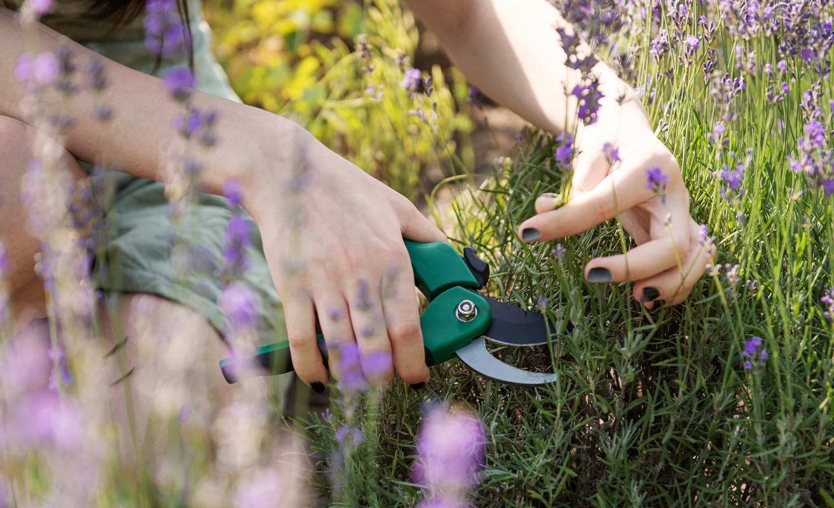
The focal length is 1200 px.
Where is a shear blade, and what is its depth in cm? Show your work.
Position in the image: (499, 367)
Opposite edges: (457, 350), (551, 382)
Span in pixels = sqrt((551 - 457)^2 + (382 - 350)^2) = 99 px
Physical span ≈ 5.8 cm
Depth = focal length * physical span / span in pixels = 1200 * 5.8 / 99 = 70.3 cm
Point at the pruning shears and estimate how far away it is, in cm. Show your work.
Position in the image: (448, 320)
Opposite edges: (220, 362), (538, 312)
Span in pixels = sqrt((538 - 220)^2 + (362 - 312)^2) = 322 px
Physical span ≈ 19.0 cm
Depth = focal length * physical span / span in pixels = 1200 * 19.0 / 322 = 70.8 cm
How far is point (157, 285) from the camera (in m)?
0.857
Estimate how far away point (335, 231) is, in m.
0.694
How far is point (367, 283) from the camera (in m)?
0.678
